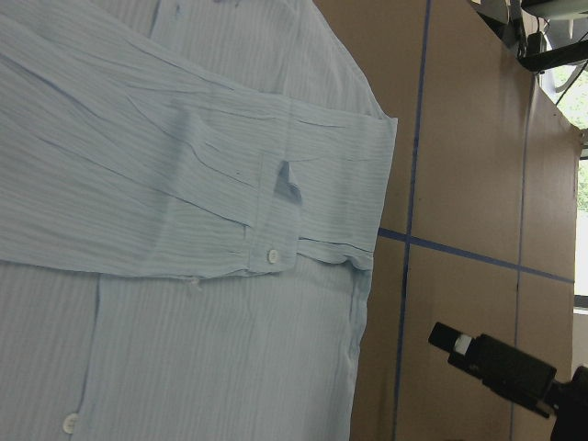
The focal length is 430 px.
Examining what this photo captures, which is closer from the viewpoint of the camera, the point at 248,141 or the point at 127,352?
the point at 127,352

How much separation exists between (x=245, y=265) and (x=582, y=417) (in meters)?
0.332

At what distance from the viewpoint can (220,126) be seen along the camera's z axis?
35.5 cm

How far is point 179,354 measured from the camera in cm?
32.9

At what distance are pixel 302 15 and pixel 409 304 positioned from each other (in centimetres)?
36.8

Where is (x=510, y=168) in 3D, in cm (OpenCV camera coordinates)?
(40.6, -10.2, 80.3)

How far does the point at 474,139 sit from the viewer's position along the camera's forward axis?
697 mm

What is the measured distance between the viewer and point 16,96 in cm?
25.4

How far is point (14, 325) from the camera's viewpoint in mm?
254

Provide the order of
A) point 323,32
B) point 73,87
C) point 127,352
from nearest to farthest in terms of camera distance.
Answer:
point 73,87
point 127,352
point 323,32

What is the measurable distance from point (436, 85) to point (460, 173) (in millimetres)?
140

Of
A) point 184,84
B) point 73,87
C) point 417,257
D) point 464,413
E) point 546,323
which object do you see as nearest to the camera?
point 73,87

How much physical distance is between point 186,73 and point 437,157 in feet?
1.316

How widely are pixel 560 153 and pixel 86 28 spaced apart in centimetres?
108.8

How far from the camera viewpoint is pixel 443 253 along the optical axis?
0.622m

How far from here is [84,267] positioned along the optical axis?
0.920 feet

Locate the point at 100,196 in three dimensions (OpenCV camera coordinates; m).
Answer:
(-0.130, -0.018, 0.287)

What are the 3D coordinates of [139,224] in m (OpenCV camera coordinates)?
(-0.110, 0.001, 0.304)

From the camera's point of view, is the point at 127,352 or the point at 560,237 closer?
the point at 127,352

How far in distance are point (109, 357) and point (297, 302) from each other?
0.586 feet

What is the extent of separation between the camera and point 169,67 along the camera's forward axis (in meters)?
0.324

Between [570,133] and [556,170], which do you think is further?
[570,133]

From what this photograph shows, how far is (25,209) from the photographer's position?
0.257 meters
